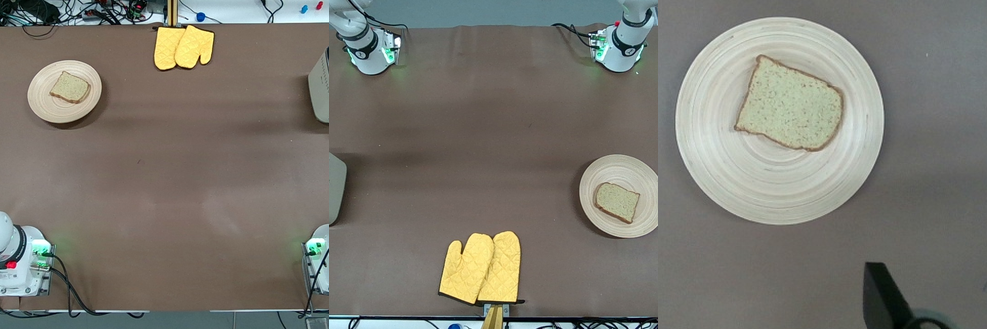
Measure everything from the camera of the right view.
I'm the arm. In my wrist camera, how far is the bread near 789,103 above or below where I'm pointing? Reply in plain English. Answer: 2.8 inches up.
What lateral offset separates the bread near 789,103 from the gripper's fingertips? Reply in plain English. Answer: It's 1.4 inches to the right.
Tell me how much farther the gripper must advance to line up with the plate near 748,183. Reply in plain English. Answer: Looks like 17.1 inches.
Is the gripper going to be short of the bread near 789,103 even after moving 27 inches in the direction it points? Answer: nope
